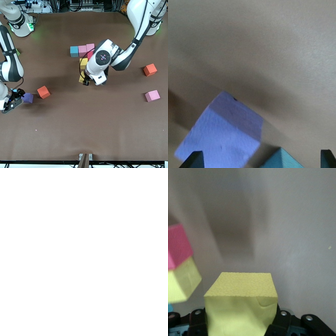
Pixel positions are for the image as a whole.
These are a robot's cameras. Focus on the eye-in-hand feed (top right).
Please say if the purple cube @ column 220, row 144 is on the left or right of the tool. Reply in plain English.
Answer: Easy: left.
